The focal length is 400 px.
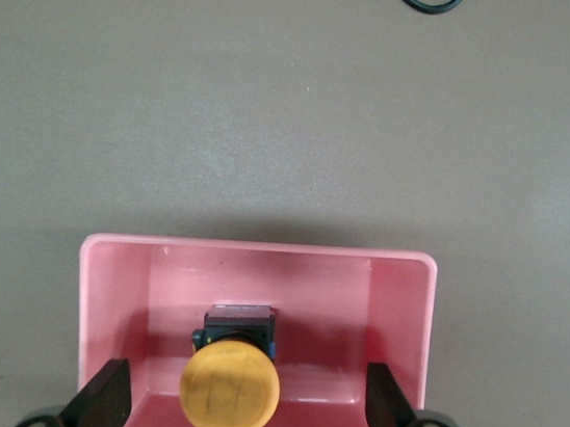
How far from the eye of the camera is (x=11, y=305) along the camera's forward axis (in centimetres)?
22.4

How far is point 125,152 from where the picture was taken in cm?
22.5

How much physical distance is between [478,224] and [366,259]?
70 mm

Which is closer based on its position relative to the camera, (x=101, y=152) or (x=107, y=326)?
(x=107, y=326)

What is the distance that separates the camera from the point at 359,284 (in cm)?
23.3

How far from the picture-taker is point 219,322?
196 millimetres

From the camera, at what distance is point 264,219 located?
0.230 metres

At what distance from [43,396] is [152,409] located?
0.068m

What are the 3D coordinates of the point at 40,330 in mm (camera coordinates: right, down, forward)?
(-141, 68, 225)

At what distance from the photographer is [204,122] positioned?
227 millimetres

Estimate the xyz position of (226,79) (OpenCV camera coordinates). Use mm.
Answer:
(-33, -75, 227)

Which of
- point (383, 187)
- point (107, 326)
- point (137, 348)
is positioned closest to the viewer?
point (107, 326)

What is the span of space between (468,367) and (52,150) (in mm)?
273

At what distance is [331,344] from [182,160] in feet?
0.448

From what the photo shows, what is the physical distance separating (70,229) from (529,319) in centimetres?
27.5

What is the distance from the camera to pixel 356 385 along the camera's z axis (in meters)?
0.236

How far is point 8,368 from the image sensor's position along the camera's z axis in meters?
0.225

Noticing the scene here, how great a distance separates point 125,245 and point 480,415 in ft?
0.747

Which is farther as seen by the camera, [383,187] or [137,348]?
[383,187]

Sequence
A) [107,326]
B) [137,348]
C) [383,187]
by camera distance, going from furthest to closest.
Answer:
[383,187]
[137,348]
[107,326]

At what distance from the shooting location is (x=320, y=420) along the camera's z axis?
22.2 cm

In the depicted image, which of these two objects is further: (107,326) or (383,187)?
(383,187)

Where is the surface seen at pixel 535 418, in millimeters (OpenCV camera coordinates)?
(153, 125, 242)
